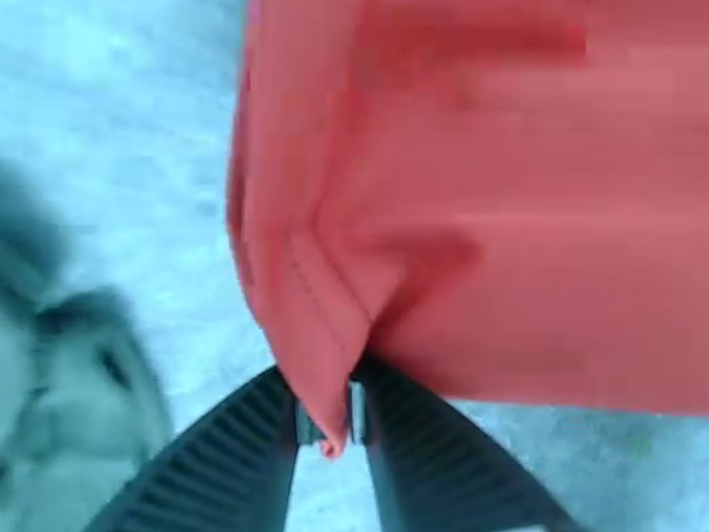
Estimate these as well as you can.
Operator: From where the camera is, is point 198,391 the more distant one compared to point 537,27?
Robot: Yes.
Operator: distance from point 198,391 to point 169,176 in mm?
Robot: 75
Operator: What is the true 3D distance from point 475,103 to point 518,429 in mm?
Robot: 120
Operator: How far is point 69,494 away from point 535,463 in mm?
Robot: 165
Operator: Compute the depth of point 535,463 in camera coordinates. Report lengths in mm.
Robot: 222
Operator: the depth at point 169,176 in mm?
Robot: 168
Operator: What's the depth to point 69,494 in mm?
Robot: 215
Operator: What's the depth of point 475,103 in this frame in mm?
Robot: 151
